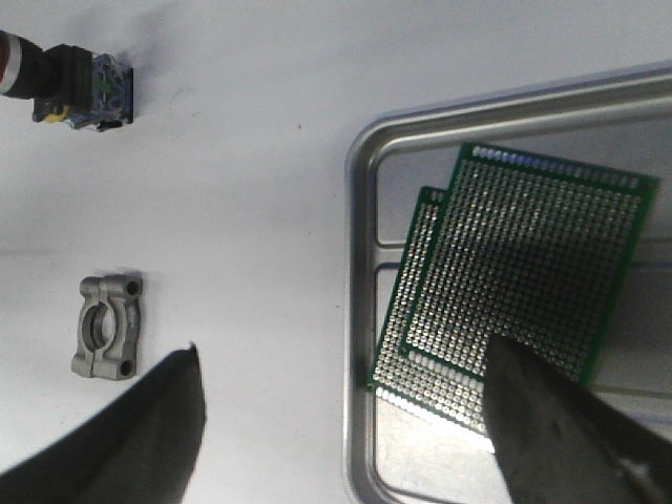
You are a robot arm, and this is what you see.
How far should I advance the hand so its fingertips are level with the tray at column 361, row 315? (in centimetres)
8.0 cm
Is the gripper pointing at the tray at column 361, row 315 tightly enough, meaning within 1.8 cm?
nope
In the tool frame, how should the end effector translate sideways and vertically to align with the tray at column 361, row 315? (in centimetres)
right: 0.8 cm, down: 2.7 cm
